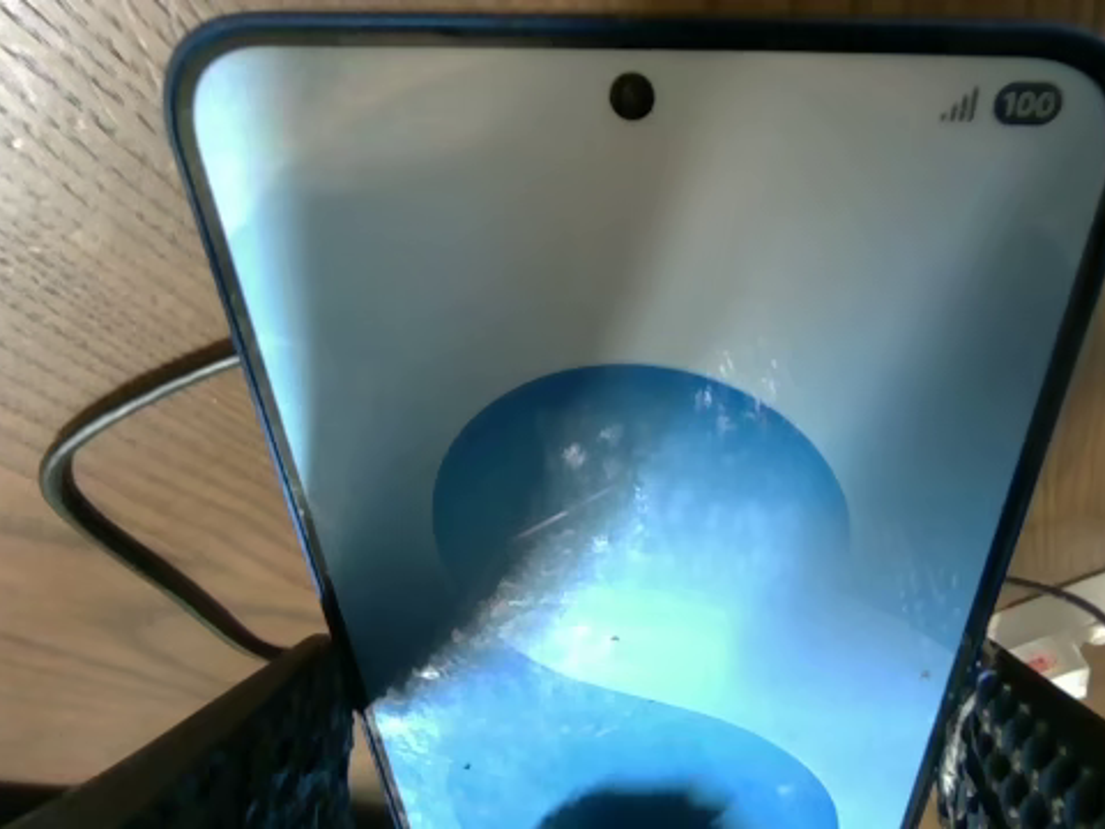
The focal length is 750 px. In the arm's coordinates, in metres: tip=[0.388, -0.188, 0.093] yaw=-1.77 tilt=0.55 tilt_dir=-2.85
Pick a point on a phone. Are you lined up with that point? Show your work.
Phone: pixel (659, 268)
Where the gripper would land: (650, 680)
Offset right in the image ≈ 0.006 m
Offset up in the image ≈ 0.053 m
Image right, in the arm's axes = (cos(yaw), sin(yaw)) = (cos(-1.77), sin(-1.77)) = (-0.198, -0.980)
Image up, in the arm's axes = (-sin(yaw), cos(yaw)) = (0.980, -0.198)
Move = offset right × image right + offset up × image up = 0.006 × (-0.198, -0.980) + 0.053 × (0.980, -0.198) = (0.051, -0.016) m
Goal = tip + move = (0.388, -0.188) + (0.051, -0.016) = (0.439, -0.204) m
Distance to move = √(0.051² + (-0.016)²) = 0.053 m
Lined up (within 0.02 m)? 0.053 ≥ 0.02, so no
